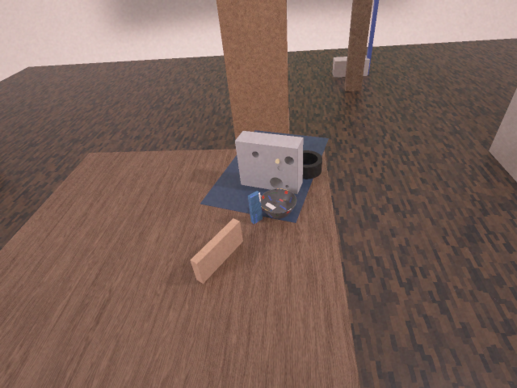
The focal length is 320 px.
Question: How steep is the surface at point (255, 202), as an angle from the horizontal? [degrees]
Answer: 89°

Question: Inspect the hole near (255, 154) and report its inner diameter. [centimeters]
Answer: 2.3 centimetres

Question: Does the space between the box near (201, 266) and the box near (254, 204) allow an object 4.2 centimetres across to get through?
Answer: yes

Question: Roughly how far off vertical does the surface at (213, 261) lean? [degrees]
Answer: 0°

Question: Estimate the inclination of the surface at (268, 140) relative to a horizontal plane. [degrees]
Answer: 0°

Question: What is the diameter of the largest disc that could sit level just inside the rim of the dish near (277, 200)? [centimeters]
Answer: 10.8 centimetres

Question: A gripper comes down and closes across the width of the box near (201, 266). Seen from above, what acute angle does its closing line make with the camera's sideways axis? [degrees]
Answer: 39°

